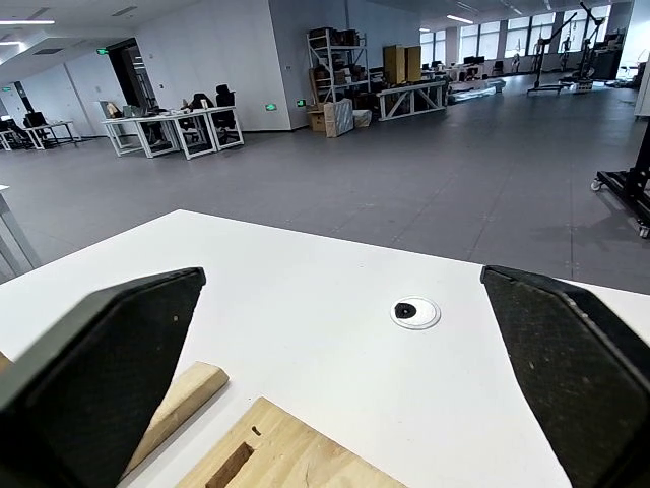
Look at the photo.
From this vantage point, how far off is the spot at (x=301, y=318) in centimeters? Number only.
Answer: 38.6
From where this photo was taken, how far away is the spot at (x=346, y=349) in centimeters? Number only.
Answer: 33.4
Depth of the spot at (x=367, y=317) from the viewer in centimeters? Number only.
Answer: 37.2
how far away is the spot at (x=76, y=422) from the camera in this shot
(in centimeters) Number only.
Answer: 5.0
Depth of the spot at (x=578, y=326) from the viewer in centimeters? Number only.
Answer: 6.0
Estimate how far from the lens the spot at (x=389, y=454) is. (in centimeters) Number only.
Answer: 23.7
Measure the straight-line distance from the spot at (x=346, y=349) to the spot at (x=301, y=318). (in centimeters) Number only.
Answer: 8.0
